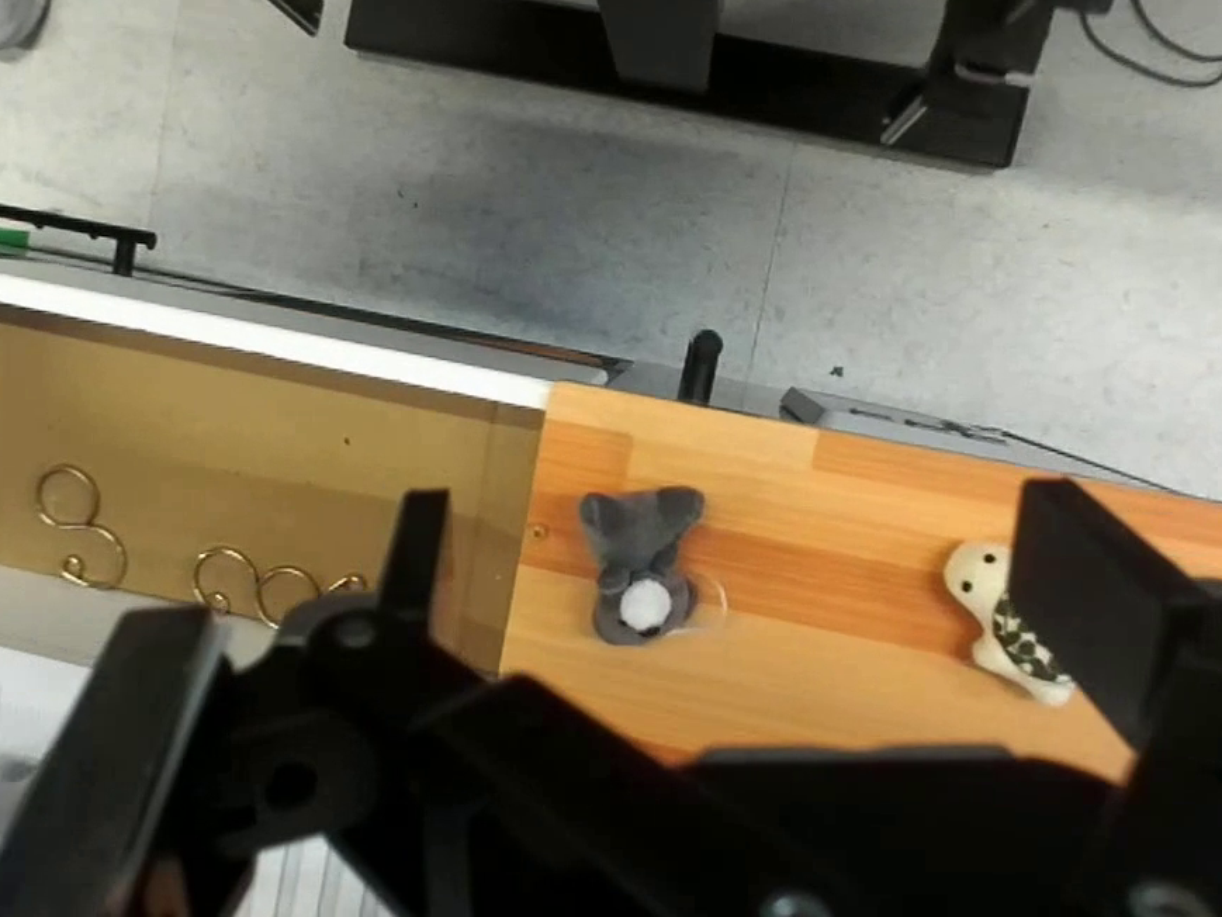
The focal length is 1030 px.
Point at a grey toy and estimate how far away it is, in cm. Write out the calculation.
Position in the image: (637, 525)
Opposite edges: (640, 492), (653, 639)
Apparent size = √((653 - 640)² + (639 - 492)²) = 148 px
True size ≈ 5.9 cm
Distance = focal length · true size / apparent size = 1030 · 5.9 / 148 = 41.1 cm
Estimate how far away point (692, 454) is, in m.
0.413
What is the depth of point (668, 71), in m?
0.833
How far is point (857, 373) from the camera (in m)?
1.013
